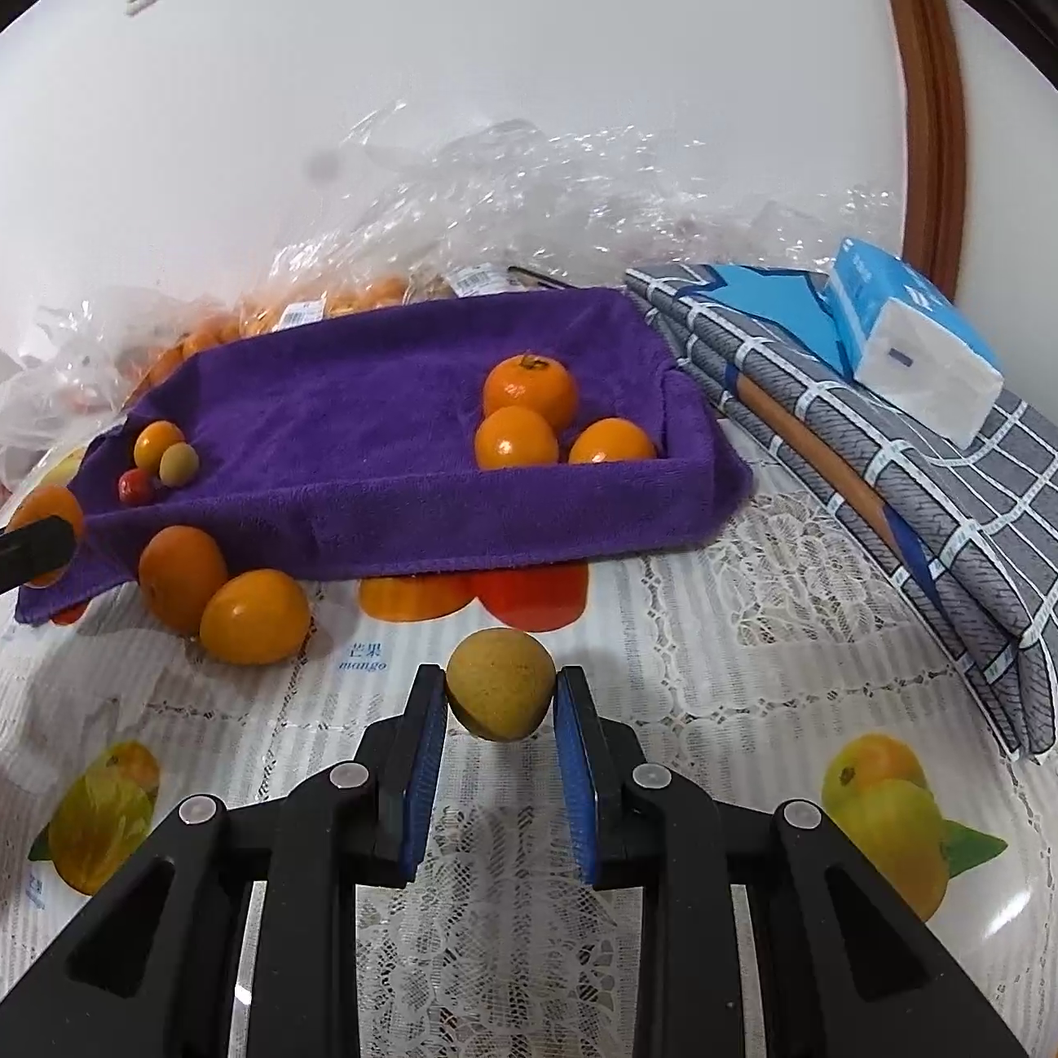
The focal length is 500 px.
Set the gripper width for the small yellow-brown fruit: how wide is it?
~1.0 in
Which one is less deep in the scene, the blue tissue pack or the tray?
the blue tissue pack
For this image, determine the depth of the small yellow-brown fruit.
~4.1 in
